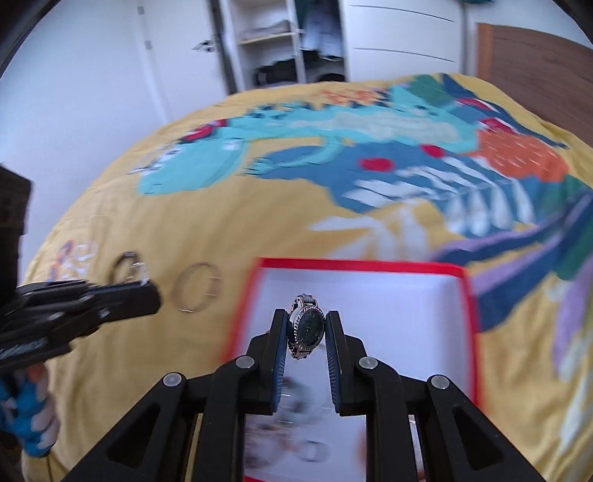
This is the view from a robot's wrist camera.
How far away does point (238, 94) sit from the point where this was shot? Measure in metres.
Roughly 0.969 metres.
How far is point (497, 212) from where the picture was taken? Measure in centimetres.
I'd say 26.2 centimetres.
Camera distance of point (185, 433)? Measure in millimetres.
The camera is 49 millimetres from point (185, 433).
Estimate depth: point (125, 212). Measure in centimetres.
It's about 44.0 centimetres away.
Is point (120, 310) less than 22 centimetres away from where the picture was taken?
Yes.
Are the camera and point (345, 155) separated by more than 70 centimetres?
No.
